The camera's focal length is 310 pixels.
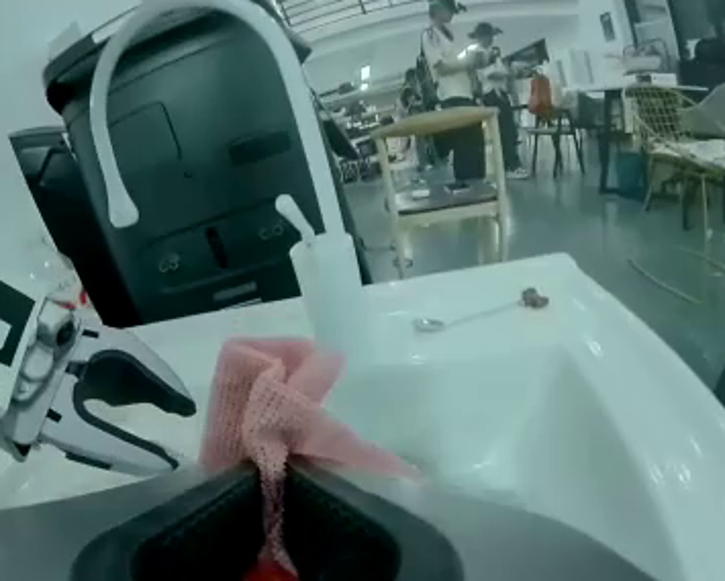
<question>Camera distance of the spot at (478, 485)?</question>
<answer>29.5 cm</answer>
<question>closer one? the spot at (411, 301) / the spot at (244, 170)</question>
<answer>the spot at (411, 301)</answer>
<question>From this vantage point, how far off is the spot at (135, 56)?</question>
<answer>40.6 cm</answer>
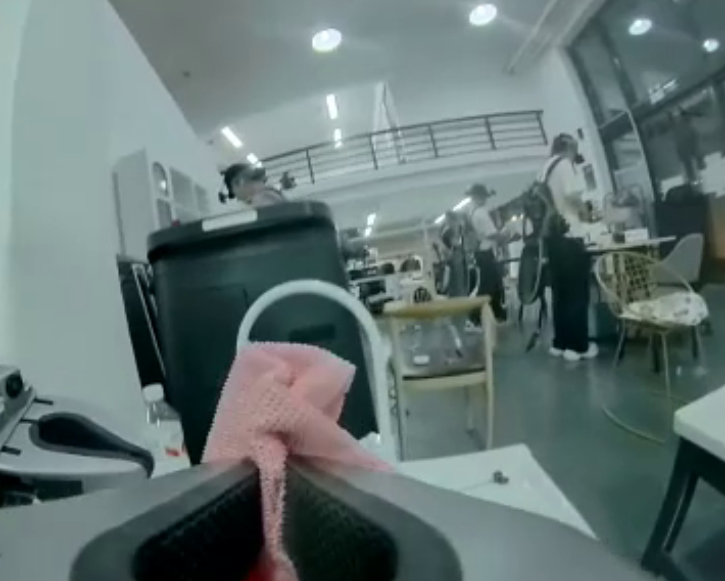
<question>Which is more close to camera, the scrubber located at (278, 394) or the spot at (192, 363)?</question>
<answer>the scrubber located at (278, 394)</answer>
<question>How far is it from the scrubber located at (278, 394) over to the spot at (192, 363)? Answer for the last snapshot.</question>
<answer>75.4 cm</answer>
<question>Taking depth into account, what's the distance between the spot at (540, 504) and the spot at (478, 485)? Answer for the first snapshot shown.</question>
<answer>6.7 cm</answer>
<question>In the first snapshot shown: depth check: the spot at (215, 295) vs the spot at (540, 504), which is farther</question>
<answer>the spot at (215, 295)</answer>
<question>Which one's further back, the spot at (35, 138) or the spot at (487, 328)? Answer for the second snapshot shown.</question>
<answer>the spot at (487, 328)</answer>
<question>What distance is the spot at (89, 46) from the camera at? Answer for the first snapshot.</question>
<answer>33.4 cm</answer>
